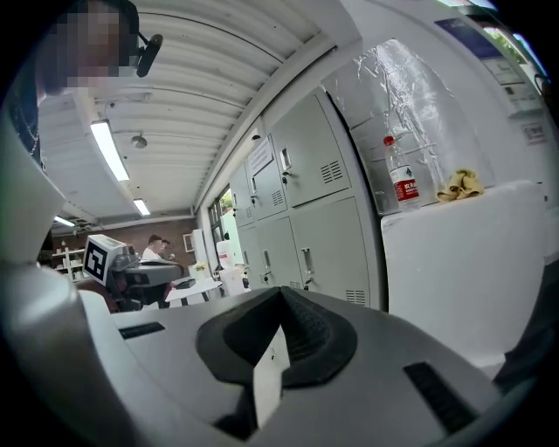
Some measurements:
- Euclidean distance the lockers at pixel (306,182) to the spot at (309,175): 3.3 cm.
